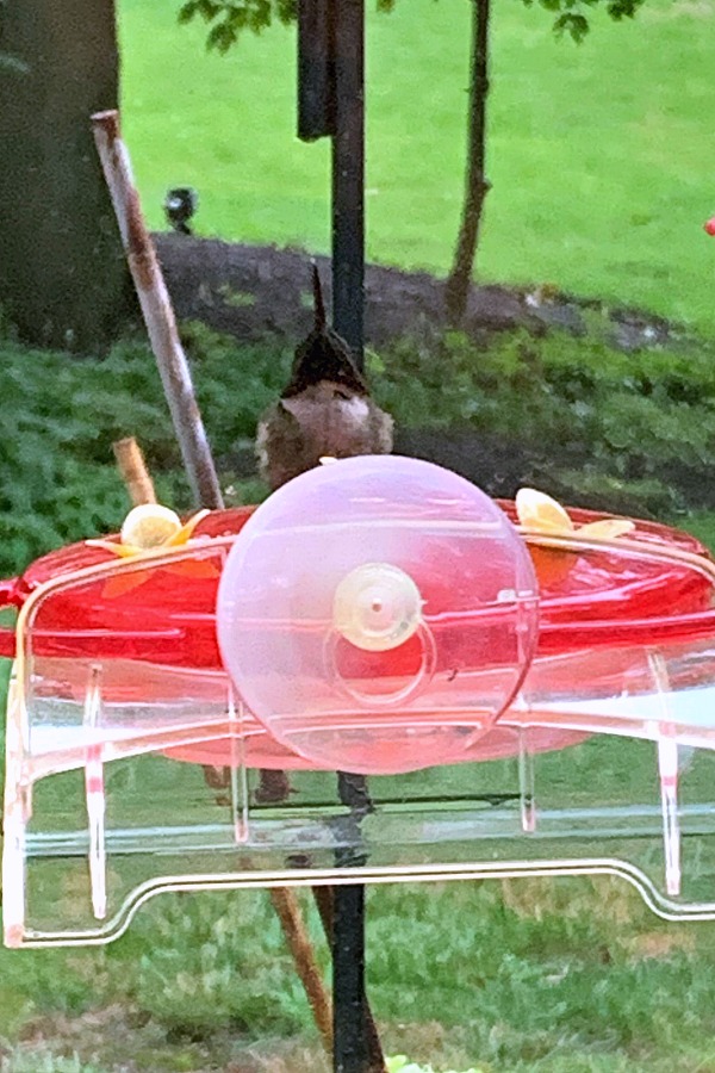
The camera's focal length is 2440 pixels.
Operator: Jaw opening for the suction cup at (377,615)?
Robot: approx. 0.05m
